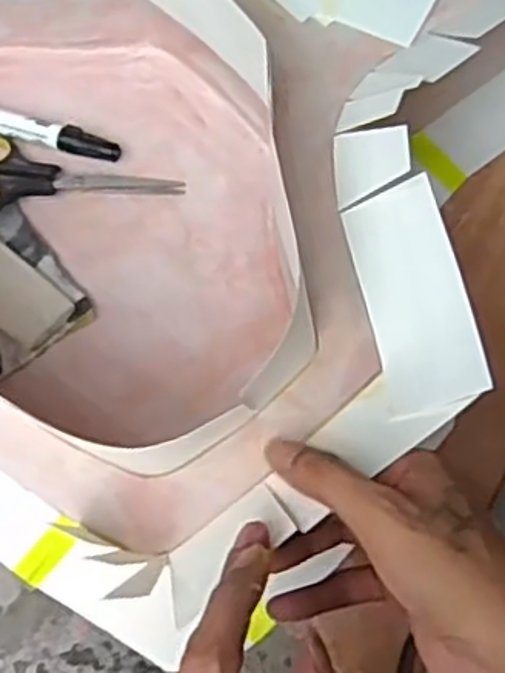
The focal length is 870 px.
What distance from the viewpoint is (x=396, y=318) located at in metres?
0.427

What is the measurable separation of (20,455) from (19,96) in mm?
250

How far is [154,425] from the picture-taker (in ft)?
1.657

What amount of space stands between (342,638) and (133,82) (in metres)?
0.365

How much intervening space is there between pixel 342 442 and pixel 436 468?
4.7 centimetres

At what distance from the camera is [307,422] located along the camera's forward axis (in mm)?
419

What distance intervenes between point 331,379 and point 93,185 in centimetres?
21.5

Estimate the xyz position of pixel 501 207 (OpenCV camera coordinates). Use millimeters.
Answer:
(172, -89, 581)

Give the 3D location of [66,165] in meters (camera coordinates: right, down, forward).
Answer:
(-0.113, -0.106, 0.549)

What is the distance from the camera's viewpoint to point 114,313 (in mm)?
525

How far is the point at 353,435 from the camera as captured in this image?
407 mm

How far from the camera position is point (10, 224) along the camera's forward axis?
1.778 feet

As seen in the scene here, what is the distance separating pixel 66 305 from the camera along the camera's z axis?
1.704ft

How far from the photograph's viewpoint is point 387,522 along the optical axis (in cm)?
35.0

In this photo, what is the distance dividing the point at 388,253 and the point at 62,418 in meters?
0.205

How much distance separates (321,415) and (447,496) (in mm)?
82

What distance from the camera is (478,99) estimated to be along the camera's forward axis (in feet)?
1.965

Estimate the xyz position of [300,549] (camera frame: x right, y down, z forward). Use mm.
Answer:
(24, 100, 428)
